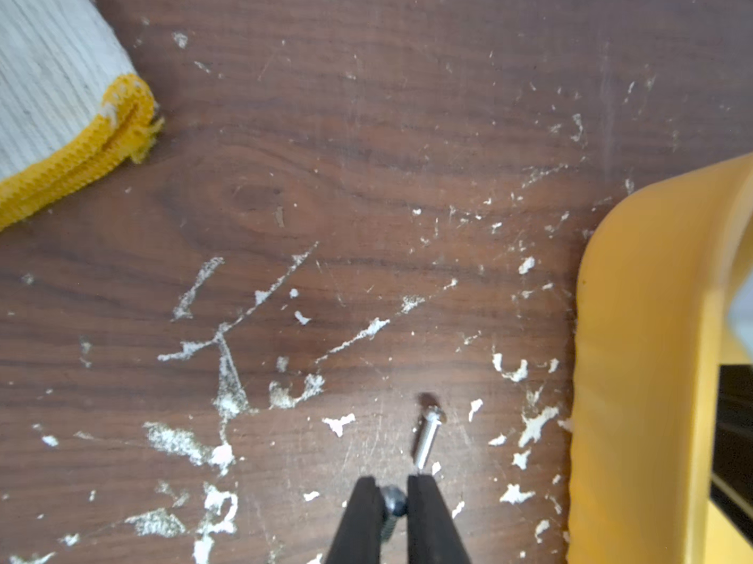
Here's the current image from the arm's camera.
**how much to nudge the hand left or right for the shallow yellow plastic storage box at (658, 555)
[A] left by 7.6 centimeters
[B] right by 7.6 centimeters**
B

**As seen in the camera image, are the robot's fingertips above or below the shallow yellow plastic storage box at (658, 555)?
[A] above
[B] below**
A

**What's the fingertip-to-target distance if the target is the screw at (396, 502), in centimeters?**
0.6 centimeters

